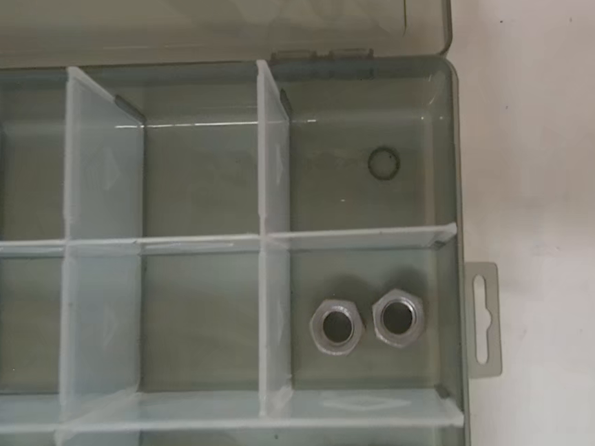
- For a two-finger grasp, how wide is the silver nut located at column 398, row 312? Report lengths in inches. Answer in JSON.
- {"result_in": 0.9}
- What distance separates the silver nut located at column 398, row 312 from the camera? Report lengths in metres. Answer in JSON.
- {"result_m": 0.216}
